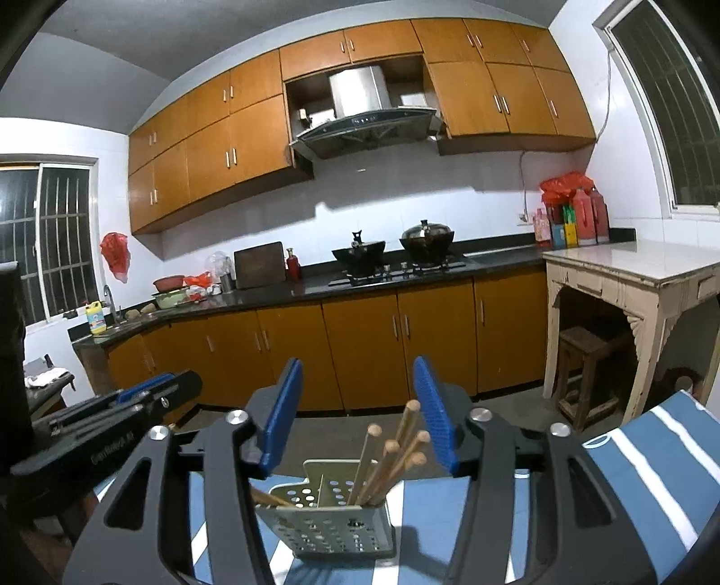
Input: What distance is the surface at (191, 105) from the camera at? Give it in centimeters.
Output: 148 cm
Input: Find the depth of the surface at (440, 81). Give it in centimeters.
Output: 125 cm
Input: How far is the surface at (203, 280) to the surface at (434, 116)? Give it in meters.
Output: 2.06 m
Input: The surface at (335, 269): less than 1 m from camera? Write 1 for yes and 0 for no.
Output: 0
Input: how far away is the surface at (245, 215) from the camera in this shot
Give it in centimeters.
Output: 198 cm
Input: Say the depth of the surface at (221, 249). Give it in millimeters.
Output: 2063 mm
